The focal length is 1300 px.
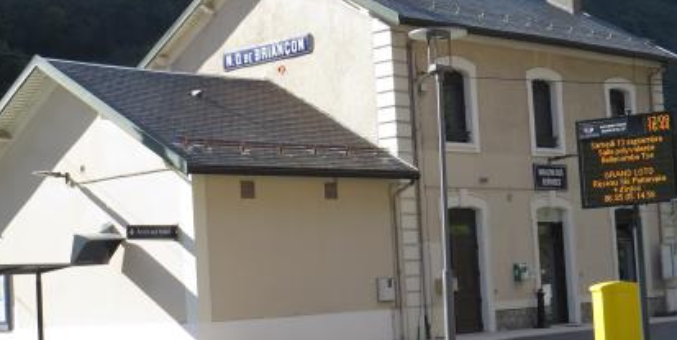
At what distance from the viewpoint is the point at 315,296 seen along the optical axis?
22.5 metres

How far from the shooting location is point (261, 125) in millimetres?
23749

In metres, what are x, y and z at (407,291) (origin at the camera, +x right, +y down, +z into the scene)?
(1.29, 2.27, 24.36)

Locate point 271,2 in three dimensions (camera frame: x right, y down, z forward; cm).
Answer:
(-139, -347, 2695)

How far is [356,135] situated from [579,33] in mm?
7763

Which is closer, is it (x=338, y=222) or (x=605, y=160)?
(x=605, y=160)

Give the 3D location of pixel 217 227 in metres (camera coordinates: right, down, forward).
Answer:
(-1.96, 0.92, 20.92)

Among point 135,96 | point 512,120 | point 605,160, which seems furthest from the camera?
point 512,120

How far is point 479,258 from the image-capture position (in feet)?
86.7

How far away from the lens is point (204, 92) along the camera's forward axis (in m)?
24.5

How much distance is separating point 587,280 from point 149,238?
11940mm

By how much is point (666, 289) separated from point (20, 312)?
15944 mm

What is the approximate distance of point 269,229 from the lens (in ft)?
71.5

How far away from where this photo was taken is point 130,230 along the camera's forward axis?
20.7 metres

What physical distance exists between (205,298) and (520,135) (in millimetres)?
9795

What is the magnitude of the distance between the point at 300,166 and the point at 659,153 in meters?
6.15

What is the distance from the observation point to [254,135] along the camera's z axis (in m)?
22.9

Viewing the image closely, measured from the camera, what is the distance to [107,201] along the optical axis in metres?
22.3

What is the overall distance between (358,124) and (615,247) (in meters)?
8.00

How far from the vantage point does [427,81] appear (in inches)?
1004

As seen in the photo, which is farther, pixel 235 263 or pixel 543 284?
pixel 543 284

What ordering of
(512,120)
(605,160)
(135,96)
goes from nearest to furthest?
(605,160)
(135,96)
(512,120)

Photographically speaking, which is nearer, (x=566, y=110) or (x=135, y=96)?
(x=135, y=96)
